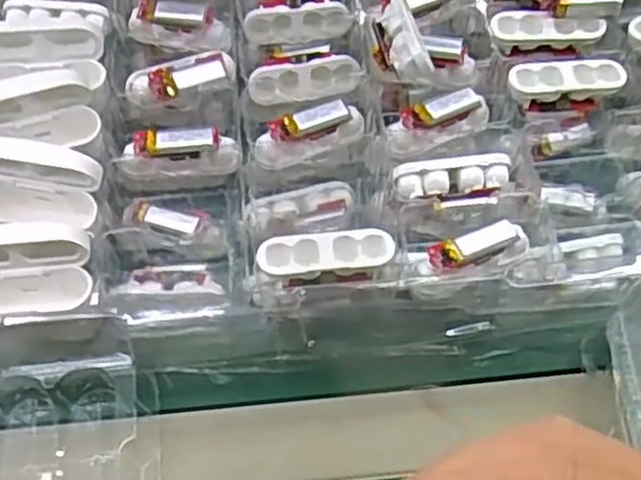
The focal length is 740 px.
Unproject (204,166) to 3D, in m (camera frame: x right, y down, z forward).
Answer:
(-0.062, -0.039, 0.394)

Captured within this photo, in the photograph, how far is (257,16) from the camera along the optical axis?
435mm

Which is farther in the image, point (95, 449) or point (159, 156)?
point (159, 156)

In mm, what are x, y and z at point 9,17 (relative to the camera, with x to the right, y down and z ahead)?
(-180, -129, 431)

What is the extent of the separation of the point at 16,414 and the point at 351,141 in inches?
8.69

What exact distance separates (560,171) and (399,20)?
123mm

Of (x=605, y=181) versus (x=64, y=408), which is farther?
(x=605, y=181)

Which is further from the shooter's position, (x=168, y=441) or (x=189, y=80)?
(x=189, y=80)

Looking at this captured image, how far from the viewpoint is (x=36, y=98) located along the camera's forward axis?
381mm

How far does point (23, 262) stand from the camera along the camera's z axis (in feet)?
1.118

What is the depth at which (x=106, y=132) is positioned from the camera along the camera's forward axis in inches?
15.15

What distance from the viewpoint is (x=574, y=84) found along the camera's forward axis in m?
0.399

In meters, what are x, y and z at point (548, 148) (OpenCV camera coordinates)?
(0.126, -0.051, 0.411)

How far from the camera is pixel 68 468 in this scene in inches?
13.49

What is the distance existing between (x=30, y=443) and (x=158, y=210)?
0.429ft

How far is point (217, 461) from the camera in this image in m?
0.350

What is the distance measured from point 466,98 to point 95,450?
25.9 cm

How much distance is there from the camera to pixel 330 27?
44.4 centimetres

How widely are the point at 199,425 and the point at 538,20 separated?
11.41 inches

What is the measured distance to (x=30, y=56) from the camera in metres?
0.403

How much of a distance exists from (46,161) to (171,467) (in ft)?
0.516
